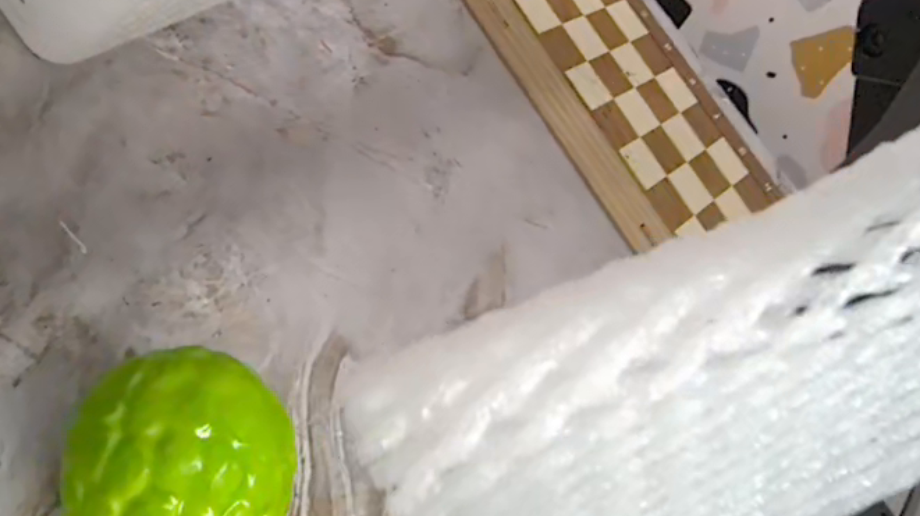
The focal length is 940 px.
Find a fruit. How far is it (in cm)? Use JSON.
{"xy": [181, 444], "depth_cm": 27.2}
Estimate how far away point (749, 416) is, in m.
0.118
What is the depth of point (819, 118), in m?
0.683
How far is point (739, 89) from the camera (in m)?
0.712
